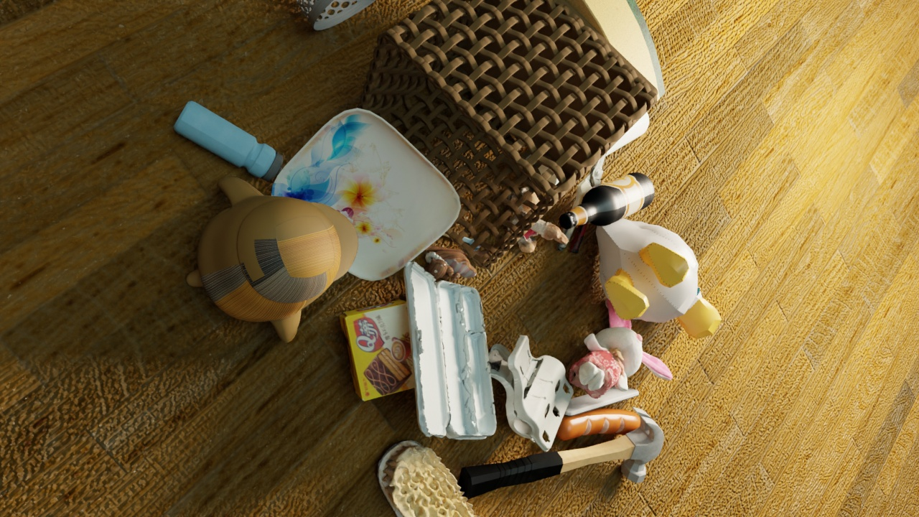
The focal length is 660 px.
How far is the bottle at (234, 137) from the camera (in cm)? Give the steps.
Edge pixels: (180, 113), (279, 171)
Actual span parallel to the image plane ≈ 13.3 cm
Apparent span = √((279 − 180)² + (171 − 113)²) = 115 px
Depth = focal length × actual span ÷ apparent span = 660 × 13.3 ÷ 115 = 76.3 cm
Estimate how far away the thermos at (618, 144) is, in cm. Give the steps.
Edge pixels: (554, 184), (649, 120)
Actual span parallel to the image plane ≈ 17.8 cm
Apparent span = √((649 − 554)² + (184 − 120)²) = 115 px
Depth = focal length × actual span ÷ apparent span = 660 × 17.8 ÷ 115 = 102.2 cm
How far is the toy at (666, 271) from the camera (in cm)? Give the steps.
Edge pixels: (596, 227), (714, 332)
Actual span parallel to the image plane ≈ 24.3 cm
Apparent span = √((714 − 596)² + (332 − 227)²) = 158 px
Depth = focal length × actual span ÷ apparent span = 660 × 24.3 ÷ 158 = 101.5 cm
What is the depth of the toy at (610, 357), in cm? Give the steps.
Edge pixels: (608, 318), (672, 378)
Actual span parallel to the image plane ≈ 13.3 cm
Apparent span = √((672 − 608)² + (378 − 318)²) = 88 px
Depth = focal length × actual span ÷ apparent span = 660 × 13.3 ÷ 88 = 99.8 cm
